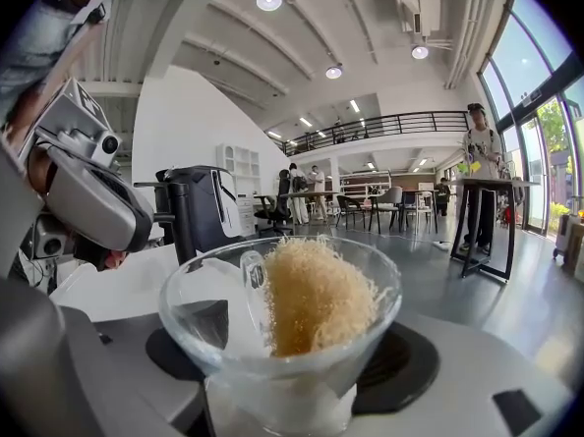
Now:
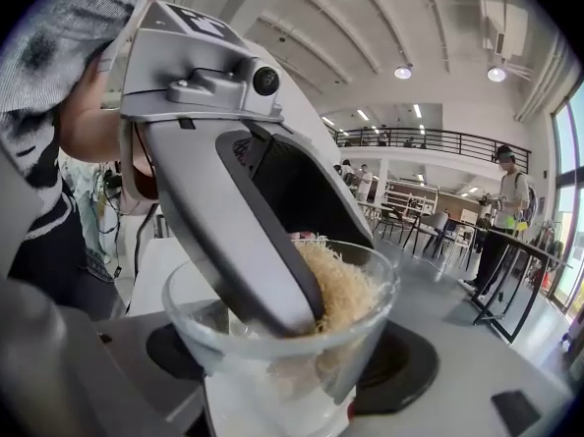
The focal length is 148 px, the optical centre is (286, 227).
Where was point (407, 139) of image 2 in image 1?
[350, 134]
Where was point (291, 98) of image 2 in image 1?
[230, 117]
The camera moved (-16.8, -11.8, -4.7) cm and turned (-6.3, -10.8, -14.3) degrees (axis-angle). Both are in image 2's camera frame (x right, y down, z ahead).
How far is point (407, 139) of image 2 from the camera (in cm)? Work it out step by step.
Match in image 1: (350, 134)
Lens distortion: too large to triangulate
Depth ~ 411.2 cm
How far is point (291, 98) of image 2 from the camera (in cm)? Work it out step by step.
Match in image 1: (230, 117)
Lens distortion: too large to triangulate
Depth ~ 268.8 cm
